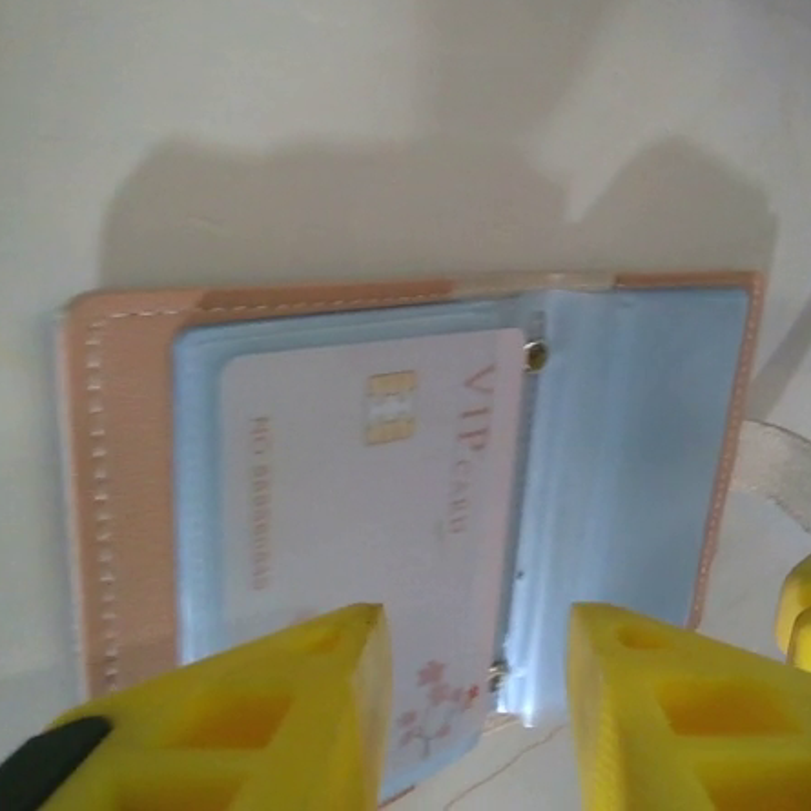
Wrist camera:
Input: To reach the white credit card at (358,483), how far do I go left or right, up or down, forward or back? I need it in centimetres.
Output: left by 1.9 cm / up by 0.7 cm / forward by 2.5 cm
